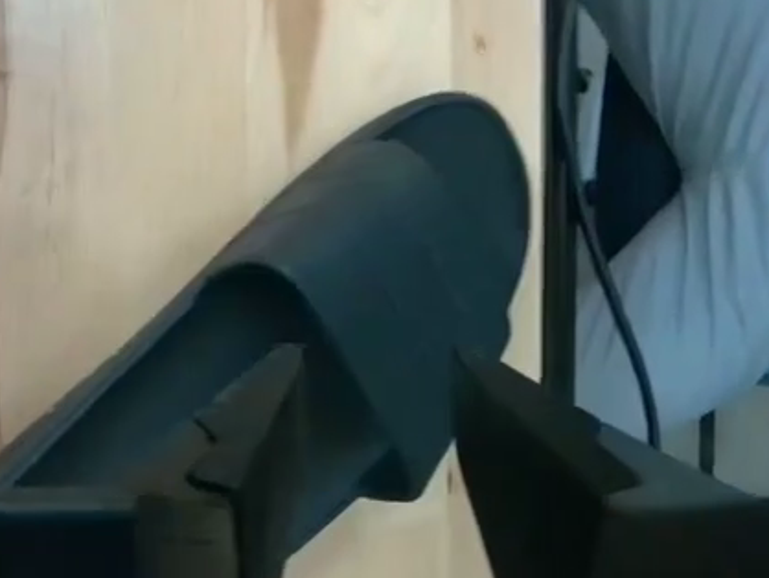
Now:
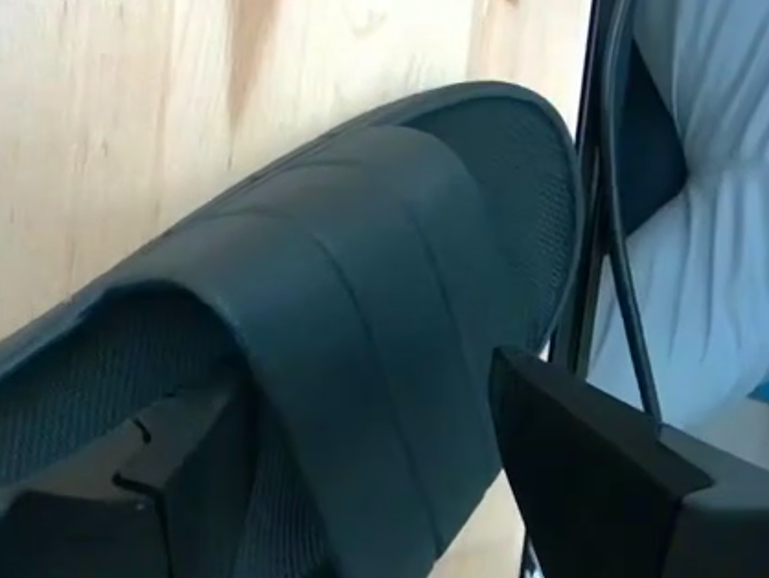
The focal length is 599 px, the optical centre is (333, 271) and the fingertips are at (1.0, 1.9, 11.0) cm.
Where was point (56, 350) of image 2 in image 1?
[180, 328]
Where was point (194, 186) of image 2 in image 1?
[266, 187]
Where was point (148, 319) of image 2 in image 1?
[245, 293]
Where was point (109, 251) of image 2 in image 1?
[214, 241]
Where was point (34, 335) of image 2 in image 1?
[164, 319]
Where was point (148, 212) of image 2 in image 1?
[238, 211]
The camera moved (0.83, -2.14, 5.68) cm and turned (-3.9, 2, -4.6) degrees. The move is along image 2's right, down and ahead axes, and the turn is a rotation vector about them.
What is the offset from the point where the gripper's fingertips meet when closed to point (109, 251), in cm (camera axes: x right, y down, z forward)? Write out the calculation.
Same point in image 1: (214, 241)
Lens distortion: small
Without the rotation = (214, 241) rotated by (3.9, -2, 4.6) degrees = (196, 189)
Shift in x = 196 - 109 = 87 px
Pixels from centre = 196 - 333 = -137 px
Depth = (focal length * move right - pixels from centre * move ahead) / shift = (599 * 0.83 - (-137) * 5.68) / 87 = (497.17 - (-778.16)) / 87 = 1275.33 / 87 = 14.7 cm
Right of the camera = (x - centre x) * depth / focal length = (109 - 333) * 14.7 / 599 = -5.5 cm
Down from the camera = (y - centre y) * depth / focal length = (251 - 271) * 14.7 / 599 = -0.5 cm
Offset = (right, down, depth) - fingertips = (-5.5, -0.5, 14.7) - (1.0, 1.9, 11.0) = (-6.5, -2.4, 3.7) cm
Between the fingers? no
